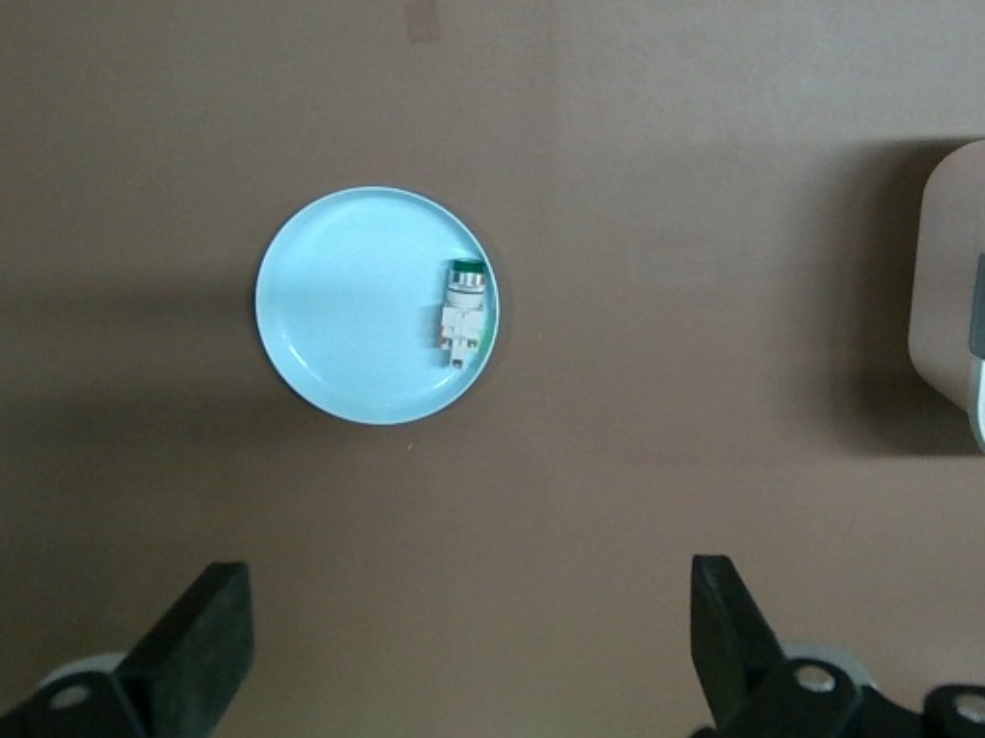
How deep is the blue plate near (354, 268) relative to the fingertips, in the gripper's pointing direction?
Looks like 41.9 centimetres.
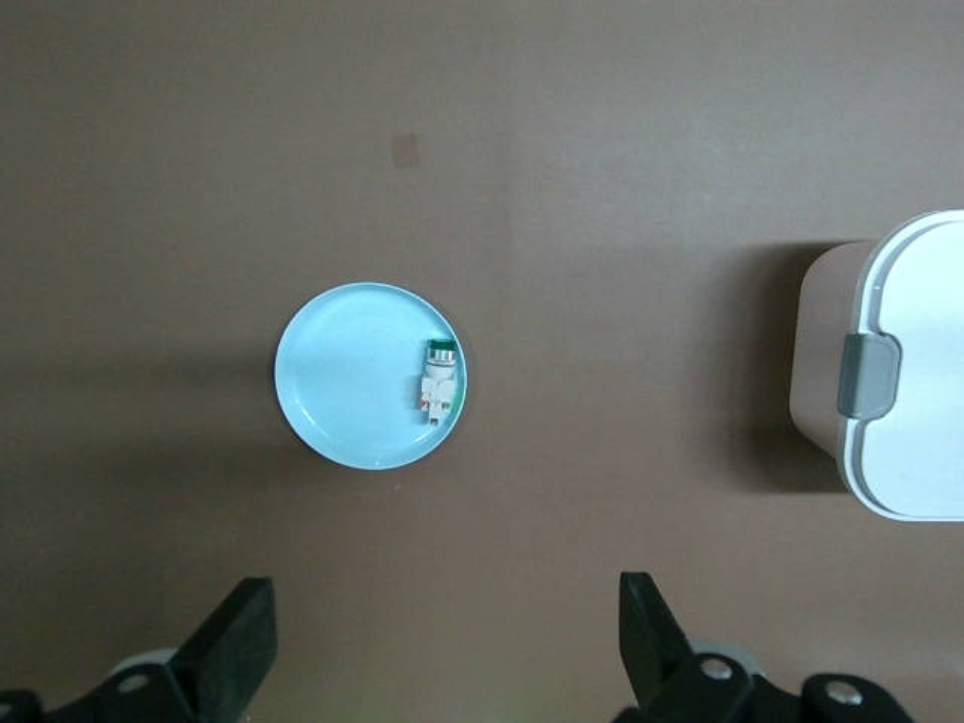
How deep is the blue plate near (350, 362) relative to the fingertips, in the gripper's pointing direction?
Looks like 41.6 centimetres.
